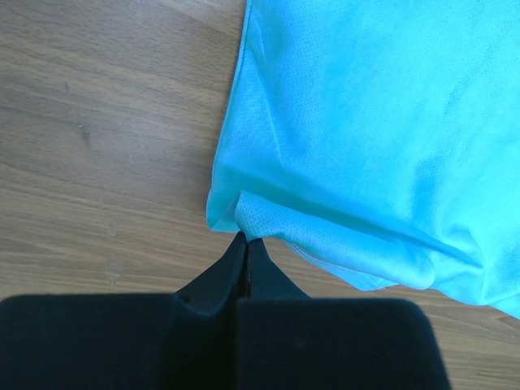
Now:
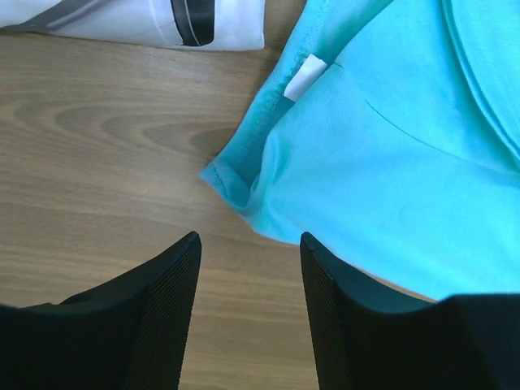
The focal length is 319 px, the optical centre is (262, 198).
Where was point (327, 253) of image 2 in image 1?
on the gripper
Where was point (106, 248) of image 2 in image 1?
[94, 41]
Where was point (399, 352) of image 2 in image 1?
on the gripper
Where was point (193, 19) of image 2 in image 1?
out of view
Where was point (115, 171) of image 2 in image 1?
out of view
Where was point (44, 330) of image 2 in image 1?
on the gripper
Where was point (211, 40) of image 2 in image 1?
out of view
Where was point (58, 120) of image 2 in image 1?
out of view
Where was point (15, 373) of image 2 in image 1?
on the gripper
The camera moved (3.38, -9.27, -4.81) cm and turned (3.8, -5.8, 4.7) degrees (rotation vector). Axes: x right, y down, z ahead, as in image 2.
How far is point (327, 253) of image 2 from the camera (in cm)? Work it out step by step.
Same point in image 1: it moves with the camera, so can't triangulate
Depth ≈ 11.3 cm
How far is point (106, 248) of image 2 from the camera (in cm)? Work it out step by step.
Same point in image 1: (94, 41)
Lens distortion: small
Corrected for the turn = (94, 41) rotated by (-3.8, 5.8, -4.7) degrees = (127, 85)
Shift in y = 85 - 248 = -163 px
Pixels from centre = 85 - 198 = -113 px
Depth = (focal length * move down - pixels from centre * move ahead) / shift = (319 * (-9.27) - (-113) * (-4.81)) / (-163) = (-2957.13 - 543.53) / (-163) = -3500.66 / (-163) = 21.5 cm
